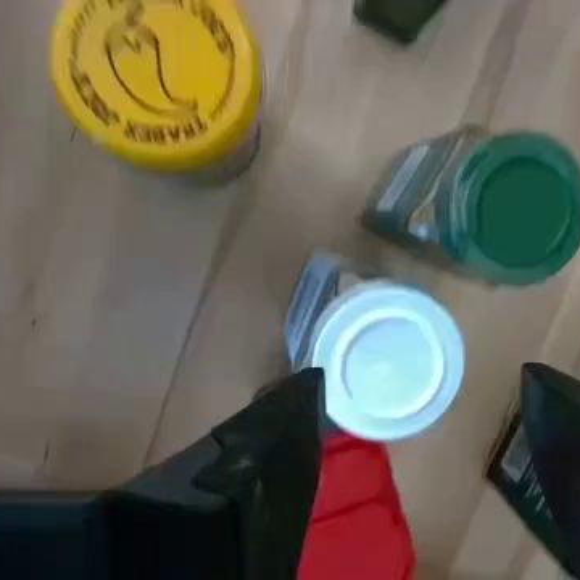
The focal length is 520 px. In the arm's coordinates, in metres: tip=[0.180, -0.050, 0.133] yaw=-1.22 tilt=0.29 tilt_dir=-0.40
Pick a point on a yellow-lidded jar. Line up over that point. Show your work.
Yellow-lidded jar: at (153, 79)
Going straight down, the gripper lands at: (386, 354)
Offset right in the image ≈ -0.054 m
Offset up in the image ≈ 0.067 m
Image right, in the arm's axes = (cos(yaw), sin(yaw)) = (cos(-1.22), sin(-1.22)) = (0.344, -0.939)
Image up, in the arm's axes = (-sin(yaw), cos(yaw)) = (0.939, 0.344)
Move = offset right × image right + offset up × image up = -0.054 × (0.344, -0.939) + 0.067 × (0.939, 0.344) = (0.044, 0.074) m
New position = tip + move = (0.180, -0.050) + (0.044, 0.074) = (0.224, 0.024) m
Length of the move = √(0.044² + 0.074²) = 0.086 m
Lined up already (within 0.02 m)? 0.086 ≥ 0.02, so no
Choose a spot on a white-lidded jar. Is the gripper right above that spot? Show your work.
White-lidded jar: at (385, 358)
Going straight down, the gripper lands at: (386, 354)
Offset right in the image ≈ 0.001 m
Offset up in the image ≈ -0.001 m
Image right, in the arm's axes = (cos(yaw), sin(yaw)) = (cos(-1.22), sin(-1.22)) = (0.344, -0.939)
Image up, in the arm's axes = (-sin(yaw), cos(yaw)) = (0.939, 0.344)
Move = offset right × image right + offset up × image up = 0.001 × (0.344, -0.939) + (-0.001) × (0.939, 0.344) = (-0.001, -0.001) m
New position = tip + move = (0.180, -0.050) + (-0.001, -0.001) = (0.179, -0.051) m
Length of the move = √((-0.001)² + (-0.001)²) = 0.001 m
Lined up (within 0.02 m)? 0.001 < 0.02, so yes
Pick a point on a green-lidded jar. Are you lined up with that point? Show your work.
Green-lidded jar: at (514, 205)
Going straight down, the gripper lands at: (386, 354)
Offset right in the image ≈ 0.039 m
Offset up in the image ≈ 0.039 m
Image right, in the arm's axes = (cos(yaw), sin(yaw)) = (cos(-1.22), sin(-1.22)) = (0.344, -0.939)
Image up, in the arm's axes = (-sin(yaw), cos(yaw)) = (0.939, 0.344)
Move = offset right × image right + offset up × image up = 0.039 × (0.344, -0.939) + 0.039 × (0.939, 0.344) = (0.050, -0.023) m
New position = tip + move = (0.180, -0.050) + (0.050, -0.023) = (0.230, -0.073) m
Length of the move = √(0.050² + (-0.023)²) = 0.055 m
Lined up (within 0.02 m)? 0.055 ≥ 0.02, so no
